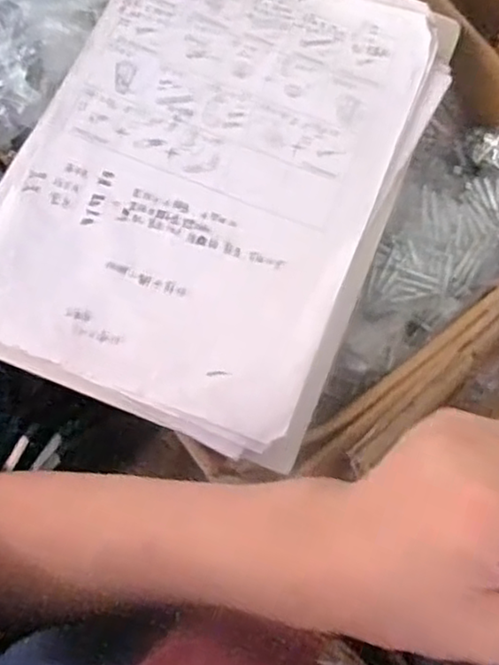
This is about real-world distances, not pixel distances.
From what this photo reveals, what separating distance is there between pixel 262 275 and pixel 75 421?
0.746ft

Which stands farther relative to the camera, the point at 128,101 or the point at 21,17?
the point at 21,17

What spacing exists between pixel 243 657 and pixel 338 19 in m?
0.388

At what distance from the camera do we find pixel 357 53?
441 mm

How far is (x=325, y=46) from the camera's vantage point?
1.456 ft

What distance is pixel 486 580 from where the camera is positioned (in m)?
0.208

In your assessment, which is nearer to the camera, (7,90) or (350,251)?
(350,251)

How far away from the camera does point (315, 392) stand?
0.399 metres

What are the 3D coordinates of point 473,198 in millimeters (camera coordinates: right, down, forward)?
(158, -94, 463)

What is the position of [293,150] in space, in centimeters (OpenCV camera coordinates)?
(2.9, -11.8, 43.1)

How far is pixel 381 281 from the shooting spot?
1.438 ft

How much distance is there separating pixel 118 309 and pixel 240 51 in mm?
192

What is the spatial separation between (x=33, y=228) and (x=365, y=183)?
20.8 cm

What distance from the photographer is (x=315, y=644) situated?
0.312 metres

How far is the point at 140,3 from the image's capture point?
1.472 feet

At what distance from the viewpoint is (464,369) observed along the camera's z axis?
1.081 ft

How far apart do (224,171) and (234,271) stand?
6.7cm

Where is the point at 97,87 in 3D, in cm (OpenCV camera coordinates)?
(-9.7, -15.9, 43.9)

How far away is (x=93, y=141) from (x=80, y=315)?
113 mm

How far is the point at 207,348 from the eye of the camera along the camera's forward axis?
404mm
